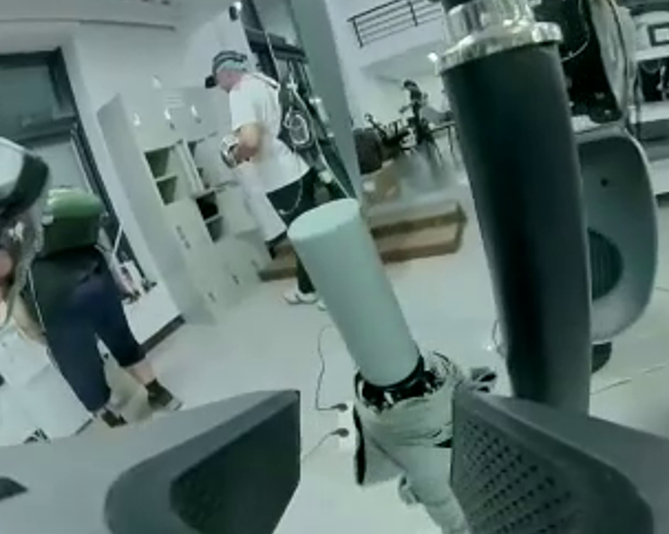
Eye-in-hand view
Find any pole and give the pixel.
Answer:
515,199
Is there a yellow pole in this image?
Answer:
no
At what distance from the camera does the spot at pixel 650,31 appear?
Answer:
1.20 meters
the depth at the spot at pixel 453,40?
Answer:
0.11 meters
